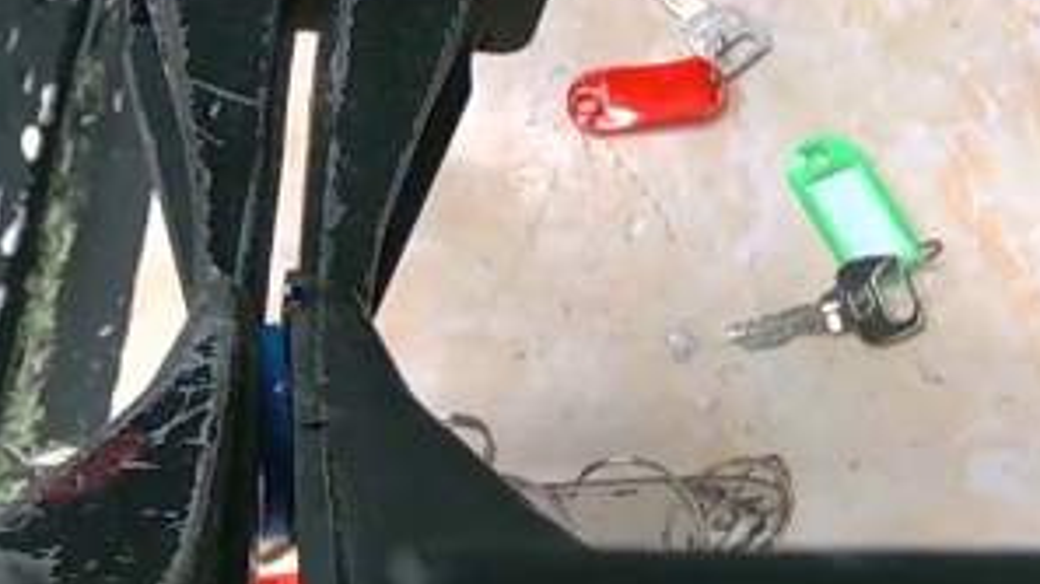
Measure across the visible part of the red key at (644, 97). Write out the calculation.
True size ≈ 4.8 cm
Endpoints: (568, 108), (725, 87)
Apparent size = √((725 − 568)² + (108 − 87)²) = 158 px
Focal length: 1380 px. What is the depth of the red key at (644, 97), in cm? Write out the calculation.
Depth = focal length × true size ÷ apparent size = 1380 × 4.8 ÷ 158 = 41.9 cm
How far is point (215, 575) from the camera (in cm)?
7.3
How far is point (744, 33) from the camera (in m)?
0.43
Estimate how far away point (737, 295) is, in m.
0.39
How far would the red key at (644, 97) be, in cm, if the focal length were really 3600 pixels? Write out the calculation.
Depth = focal length × true size ÷ apparent size = 3600 × 4.8 ÷ 158 = 109.4 cm
